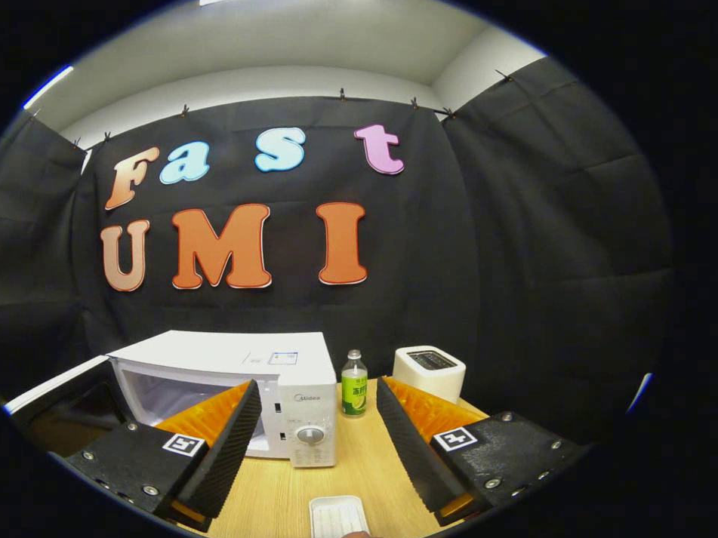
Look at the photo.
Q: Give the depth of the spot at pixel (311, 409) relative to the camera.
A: 0.270 m
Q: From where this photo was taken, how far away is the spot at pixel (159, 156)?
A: 0.608 m
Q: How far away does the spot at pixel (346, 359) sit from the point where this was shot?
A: 0.754 m
